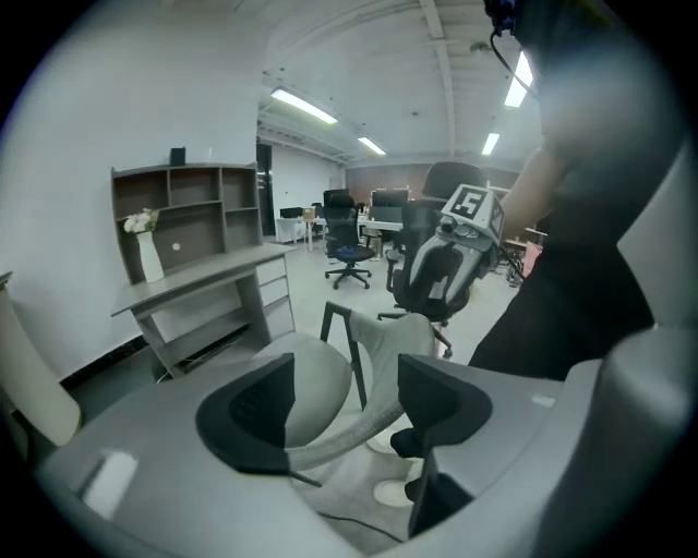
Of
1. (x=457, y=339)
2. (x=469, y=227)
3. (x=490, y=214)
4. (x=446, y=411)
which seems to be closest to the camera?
(x=446, y=411)

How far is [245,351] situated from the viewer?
1093 millimetres

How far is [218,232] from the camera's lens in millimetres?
941

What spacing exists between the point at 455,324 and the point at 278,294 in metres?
1.53

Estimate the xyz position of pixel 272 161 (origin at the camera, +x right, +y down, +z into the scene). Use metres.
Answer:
(-1.942, -2.919, 3.479)

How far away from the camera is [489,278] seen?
2.27 meters

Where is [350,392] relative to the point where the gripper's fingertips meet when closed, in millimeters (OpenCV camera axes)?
(6, 635, 734)

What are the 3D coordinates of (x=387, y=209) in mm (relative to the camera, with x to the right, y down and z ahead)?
(658, -1106, 2592)

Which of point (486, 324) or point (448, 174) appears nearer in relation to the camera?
point (448, 174)

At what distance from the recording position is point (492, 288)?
1974mm

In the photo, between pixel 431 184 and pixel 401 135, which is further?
pixel 401 135

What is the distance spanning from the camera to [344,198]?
2.12 metres

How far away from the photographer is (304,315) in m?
1.55

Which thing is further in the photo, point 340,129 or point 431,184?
point 340,129

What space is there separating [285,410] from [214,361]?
1.45m

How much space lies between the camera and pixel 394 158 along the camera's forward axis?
178.15 inches

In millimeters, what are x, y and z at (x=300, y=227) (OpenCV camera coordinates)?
(-1403, -1434, 4616)

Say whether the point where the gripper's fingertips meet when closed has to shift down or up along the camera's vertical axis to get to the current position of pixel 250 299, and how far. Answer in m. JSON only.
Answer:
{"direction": "down", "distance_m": 0.105}

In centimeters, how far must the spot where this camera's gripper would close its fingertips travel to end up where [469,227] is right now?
25.2

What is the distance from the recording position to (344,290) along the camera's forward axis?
6.607 ft

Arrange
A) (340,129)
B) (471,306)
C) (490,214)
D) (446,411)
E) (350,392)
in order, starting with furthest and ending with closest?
(340,129) > (471,306) > (350,392) > (490,214) > (446,411)

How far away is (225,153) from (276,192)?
3484 millimetres

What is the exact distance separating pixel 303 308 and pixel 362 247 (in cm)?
111.0

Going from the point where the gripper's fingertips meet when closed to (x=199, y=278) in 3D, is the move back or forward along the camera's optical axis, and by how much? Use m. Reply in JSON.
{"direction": "forward", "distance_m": 0.462}

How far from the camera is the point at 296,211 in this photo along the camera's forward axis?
3.83 m

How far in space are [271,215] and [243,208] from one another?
3509 millimetres

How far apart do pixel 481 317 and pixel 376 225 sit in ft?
6.65
